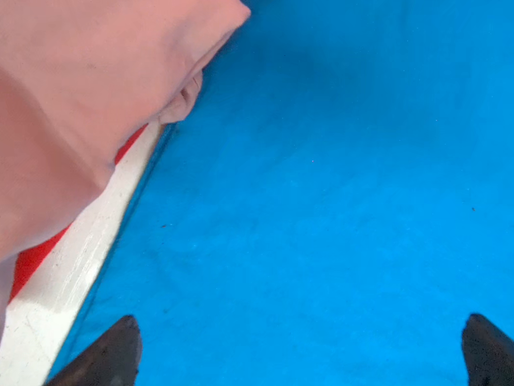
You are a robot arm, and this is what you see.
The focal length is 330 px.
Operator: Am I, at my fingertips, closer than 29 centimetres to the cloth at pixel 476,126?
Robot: Yes.
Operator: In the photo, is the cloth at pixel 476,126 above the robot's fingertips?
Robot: Yes.
